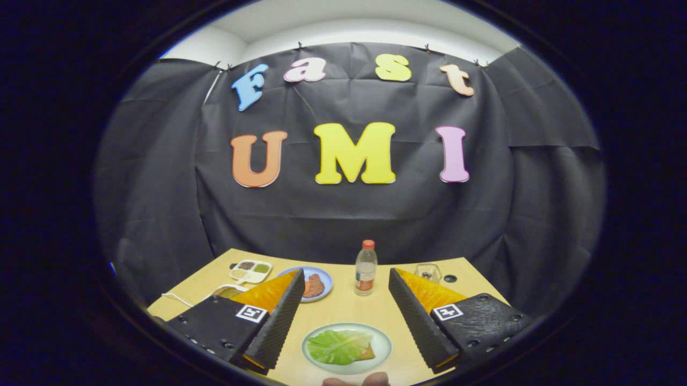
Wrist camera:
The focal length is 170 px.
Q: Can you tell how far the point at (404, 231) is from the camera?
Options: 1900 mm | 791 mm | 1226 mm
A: 791 mm
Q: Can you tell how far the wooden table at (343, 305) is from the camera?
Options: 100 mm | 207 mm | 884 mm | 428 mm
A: 428 mm
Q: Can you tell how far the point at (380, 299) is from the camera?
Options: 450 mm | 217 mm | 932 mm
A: 450 mm
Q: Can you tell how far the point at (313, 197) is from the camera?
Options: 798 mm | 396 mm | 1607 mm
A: 798 mm
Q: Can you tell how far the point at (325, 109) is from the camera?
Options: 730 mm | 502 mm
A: 730 mm
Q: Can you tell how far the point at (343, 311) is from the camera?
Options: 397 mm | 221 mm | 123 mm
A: 397 mm
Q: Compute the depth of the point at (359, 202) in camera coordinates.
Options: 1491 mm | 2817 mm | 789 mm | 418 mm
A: 789 mm
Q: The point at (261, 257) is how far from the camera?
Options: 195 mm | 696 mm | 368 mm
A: 696 mm
